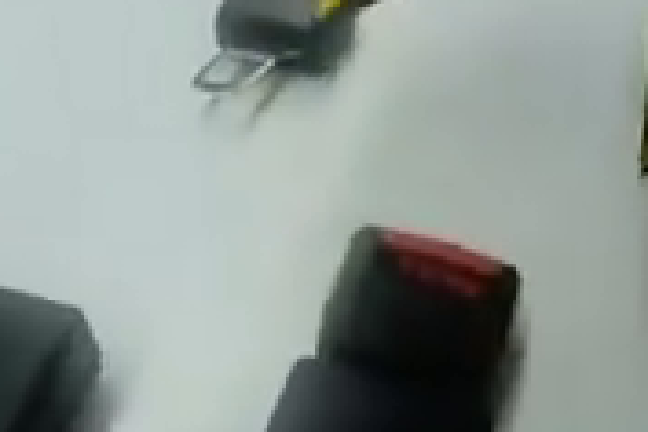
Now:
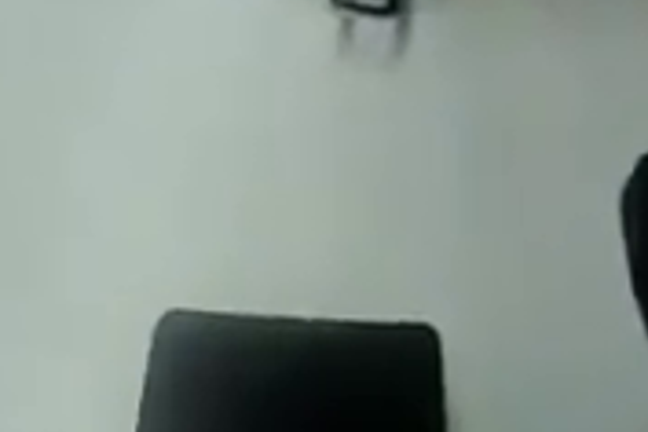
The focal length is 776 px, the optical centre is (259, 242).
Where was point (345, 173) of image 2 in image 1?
[141, 198]
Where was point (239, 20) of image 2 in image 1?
[137, 72]
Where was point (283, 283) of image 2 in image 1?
[54, 263]
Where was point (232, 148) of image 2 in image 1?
[74, 165]
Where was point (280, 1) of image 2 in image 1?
[176, 62]
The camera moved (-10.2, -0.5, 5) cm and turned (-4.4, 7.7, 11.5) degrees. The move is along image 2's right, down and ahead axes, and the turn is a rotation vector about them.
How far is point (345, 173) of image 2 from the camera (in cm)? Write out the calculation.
Same point in image 1: (141, 198)
Lens distortion: small
Without the rotation = (141, 198) rotated by (4.4, -7.7, -11.5) degrees = (18, 172)
Parallax in x = 18 - 345 = -327 px
Pixels from centre = 18 - 259 = -241 px
Depth = (focal length · move right - pixels from centre · move ahead) / parallax = (776 · (-10.2) - (-241) · 5) / (-327) = (-7915.2 - (-1205)) / (-327) = -6710.2 / (-327) = 20.5 cm
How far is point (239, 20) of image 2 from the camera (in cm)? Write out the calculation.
Same point in image 1: (137, 72)
Lens distortion: too large to triangulate
Depth ≈ 25.3 cm
